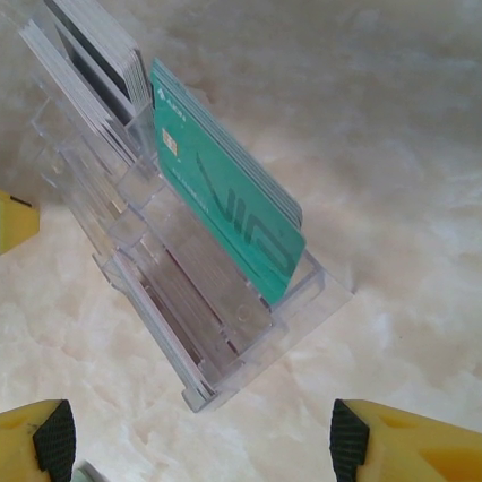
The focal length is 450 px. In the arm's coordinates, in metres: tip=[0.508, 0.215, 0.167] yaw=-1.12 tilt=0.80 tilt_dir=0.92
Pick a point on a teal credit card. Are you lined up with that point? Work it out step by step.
Teal credit card: pixel (259, 237)
Spot straight below the gripper: (326, 388)
Error right in the image ≈ -0.002 m
Error up in the image ≈ 0.054 m
Image right, in the arm's axes = (cos(yaw), sin(yaw)) = (cos(-1.12), sin(-1.12)) = (0.436, -0.900)
Image up, in the arm's axes = (-sin(yaw), cos(yaw)) = (0.900, 0.436)
Move = error right * image right + error up * image up = -0.002 * (0.436, -0.900) + 0.054 * (0.900, 0.436) = (0.048, 0.025) m
Target = tip + move = (0.508, 0.215) + (0.048, 0.025) = (0.556, 0.240) m
Distance to move = sqrt(0.048^2 + 0.025^2) = 0.054 m
Lined up (within 0.02 m)? 0.054 >= 0.02, so no
